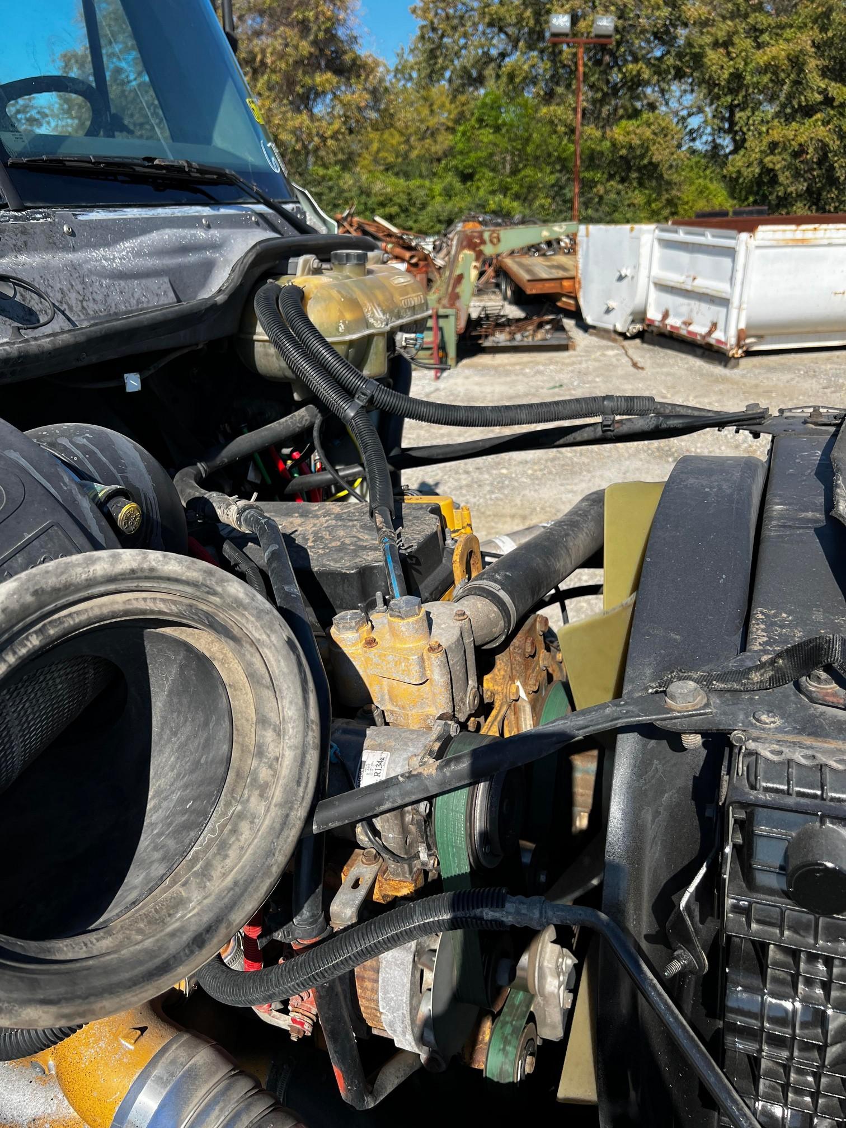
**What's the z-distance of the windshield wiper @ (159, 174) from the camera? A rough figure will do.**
2.0 metres

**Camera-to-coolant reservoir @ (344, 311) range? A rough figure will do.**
2.0 metres

